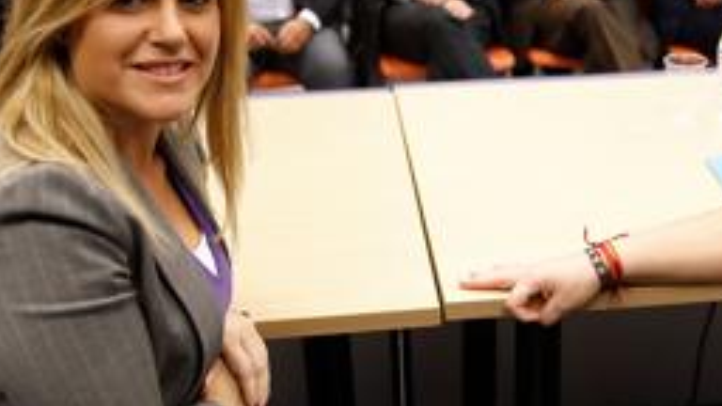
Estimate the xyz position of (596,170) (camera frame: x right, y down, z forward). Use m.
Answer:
(0.41, -0.06, 2.13)

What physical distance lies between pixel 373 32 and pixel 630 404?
1881 millimetres

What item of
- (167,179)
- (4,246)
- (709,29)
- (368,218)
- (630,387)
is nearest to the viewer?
(4,246)

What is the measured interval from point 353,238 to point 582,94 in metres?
0.84

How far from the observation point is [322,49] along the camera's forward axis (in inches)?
157

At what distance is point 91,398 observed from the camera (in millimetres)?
1238

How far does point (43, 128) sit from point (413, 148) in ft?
3.37

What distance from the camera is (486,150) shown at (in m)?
2.25

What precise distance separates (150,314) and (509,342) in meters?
1.46

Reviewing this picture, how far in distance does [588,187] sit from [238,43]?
0.71 m

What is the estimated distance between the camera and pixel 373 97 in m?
2.64

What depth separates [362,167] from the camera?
7.24 feet

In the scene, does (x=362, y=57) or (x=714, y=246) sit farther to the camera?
(x=362, y=57)

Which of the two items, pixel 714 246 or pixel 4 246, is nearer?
pixel 4 246

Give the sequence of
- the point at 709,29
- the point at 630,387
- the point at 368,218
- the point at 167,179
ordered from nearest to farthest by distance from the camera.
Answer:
the point at 167,179 < the point at 368,218 < the point at 630,387 < the point at 709,29

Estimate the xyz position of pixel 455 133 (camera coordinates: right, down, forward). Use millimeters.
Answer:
(181, -132, 2351)

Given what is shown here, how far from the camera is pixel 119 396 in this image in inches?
49.3

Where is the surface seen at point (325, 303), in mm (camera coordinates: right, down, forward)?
(-47, 136, 1716)

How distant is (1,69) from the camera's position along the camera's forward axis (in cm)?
141

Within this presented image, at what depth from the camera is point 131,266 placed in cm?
131

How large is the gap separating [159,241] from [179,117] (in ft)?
0.77

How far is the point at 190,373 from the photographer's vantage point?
4.64 feet

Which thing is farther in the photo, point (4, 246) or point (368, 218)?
point (368, 218)
